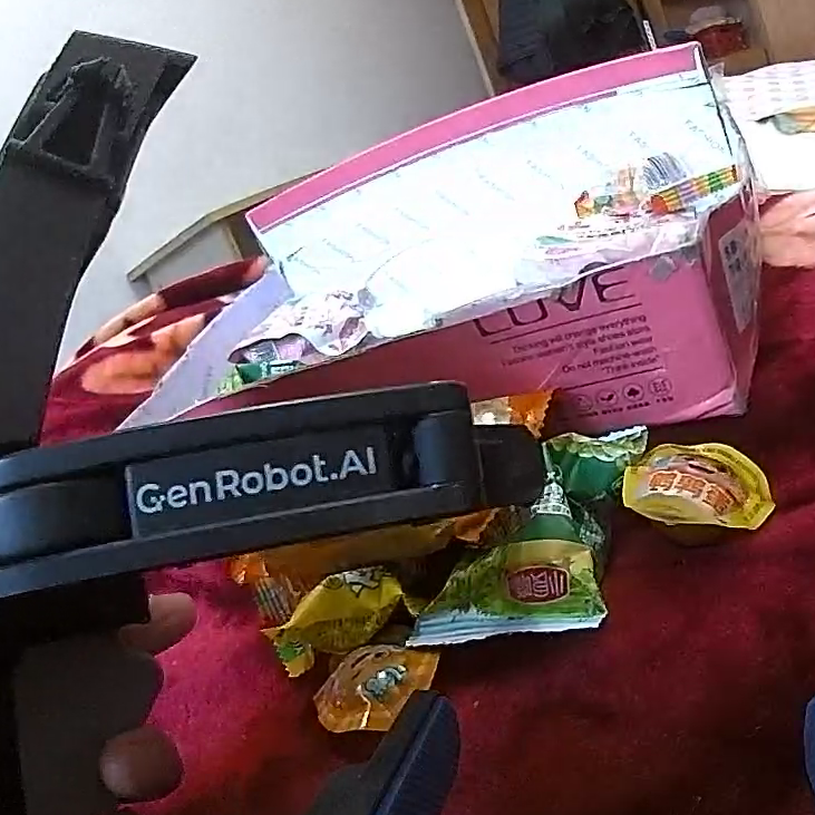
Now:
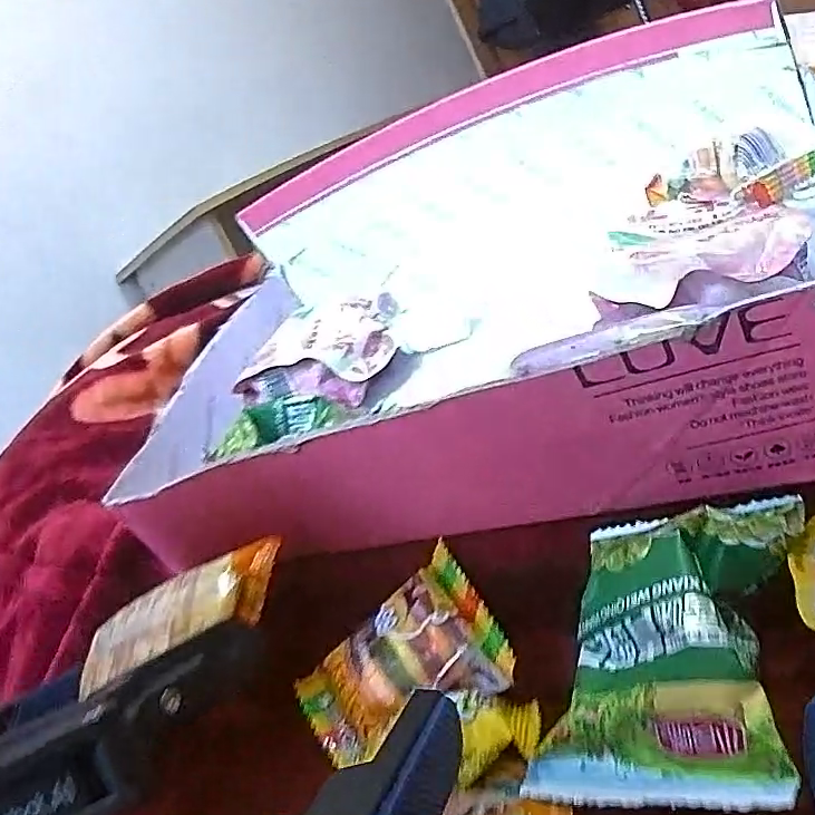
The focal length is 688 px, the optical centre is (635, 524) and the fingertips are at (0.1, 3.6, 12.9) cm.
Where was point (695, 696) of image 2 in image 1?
[536, 551]
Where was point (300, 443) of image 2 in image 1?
[271, 381]
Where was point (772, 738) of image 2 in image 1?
[589, 583]
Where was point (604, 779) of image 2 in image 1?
[467, 626]
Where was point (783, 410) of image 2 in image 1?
[634, 359]
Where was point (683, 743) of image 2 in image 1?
[525, 590]
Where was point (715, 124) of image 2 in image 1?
[642, 151]
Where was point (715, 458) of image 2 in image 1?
[584, 399]
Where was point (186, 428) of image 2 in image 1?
[185, 387]
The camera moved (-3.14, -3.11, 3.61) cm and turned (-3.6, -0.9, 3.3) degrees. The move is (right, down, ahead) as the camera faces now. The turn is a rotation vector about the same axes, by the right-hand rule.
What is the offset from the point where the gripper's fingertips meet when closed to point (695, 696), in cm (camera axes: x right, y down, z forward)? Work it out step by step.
Same point in image 1: (536, 551)
Lens distortion: small
With the camera's turn undone = (536, 551) rotated by (3.6, 0.9, -3.3) degrees = (548, 513)
Shift in y = 513 - 696 = -183 px
Pixels from centre = 513 - 524 = -11 px
Depth = (focal length * move down - pixels from centre * move ahead) / shift = (688 * (-3.11) - (-11) * 3.61) / (-183) = (-2139.68 - (-39.71)) / (-183) = -2099.97 / (-183) = 11.5 cm
Right of the camera = (x - centre x) * depth / focal length = (695 - 635) * 11.5 / 688 = 1.0 cm
Down from the camera = (y - centre y) * depth / focal length = (696 - 524) * 11.5 / 688 = 2.9 cm
Offset = (right, down, depth) - fingertips = (1.0, 2.9, 11.5) - (0.1, 3.6, 12.9) = (0.9, -0.7, -1.4) cm
Would closing now pinch that exact spot? maybe
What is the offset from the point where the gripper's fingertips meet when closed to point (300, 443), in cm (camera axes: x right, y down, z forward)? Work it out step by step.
Same point in image 1: (271, 381)
Lens distortion: too large to triangulate
Estimated depth: about 16.1 cm
Right of the camera: about -8.6 cm
Down from the camera: about -2.1 cm
Offset = (right, down, depth) - fingertips = (-8.6, -2.1, 16.1) - (0.1, 3.6, 12.9) = (-8.7, -5.7, 3.2) cm
Would closing now pinch that exact spot? no
